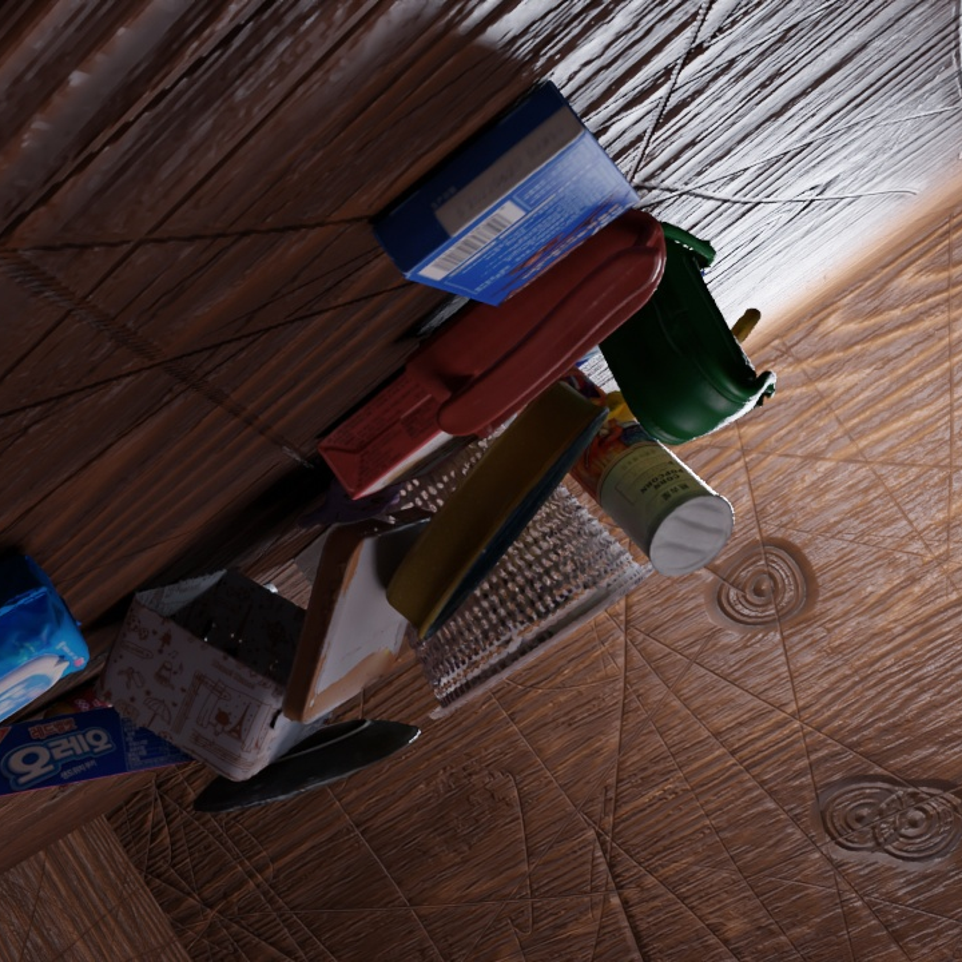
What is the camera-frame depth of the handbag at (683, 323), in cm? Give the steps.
Opposite edges: (661, 224), (752, 409)
True size across the line of sight: about 13.1 cm
Apparent size = sqrt((752 - 661)^2 + (409 - 224)^2) = 206 px
Focal length: about 1230 px
Depth = focal length * true size / apparent size = 1230 * 13.1 / 206 = 78.2 cm
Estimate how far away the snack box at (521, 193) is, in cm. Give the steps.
Opposite edges: (406, 279), (594, 135)
True size across the line of sight: about 10.0 cm
Apparent size = sqrt((594 - 406)^2 + (279 - 135)^2) = 237 px
Depth = focal length * true size / apparent size = 1230 * 10.0 / 237 = 51.9 cm
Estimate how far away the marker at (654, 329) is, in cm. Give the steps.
Opposite edges: (668, 254), (668, 373)
True size across the line of sight: about 10.0 cm
Apparent size = 373 - 254 = 119 px
Depth = focal length * true size / apparent size = 1230 * 10.0 / 119 = 103.4 cm
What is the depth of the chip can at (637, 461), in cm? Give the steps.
Opposite edges: (563, 379), (727, 542)
True size across the line of sight: about 18.1 cm
Apparent size = sqrt((727 - 563)^2 + (542 - 379)^2) = 231 px
Depth = focal length * true size / apparent size = 1230 * 18.1 / 231 = 96.4 cm
